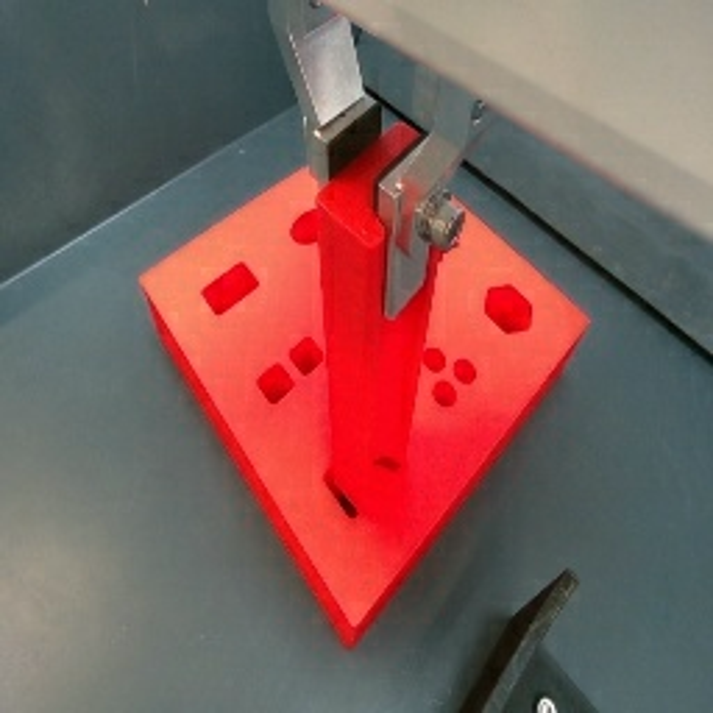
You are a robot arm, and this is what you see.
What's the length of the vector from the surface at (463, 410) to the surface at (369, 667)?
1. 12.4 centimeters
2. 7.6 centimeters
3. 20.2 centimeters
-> 1.
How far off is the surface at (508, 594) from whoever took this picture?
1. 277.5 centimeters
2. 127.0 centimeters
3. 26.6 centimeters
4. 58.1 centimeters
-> 3.
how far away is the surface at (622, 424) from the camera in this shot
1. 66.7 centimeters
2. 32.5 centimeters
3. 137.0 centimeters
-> 2.
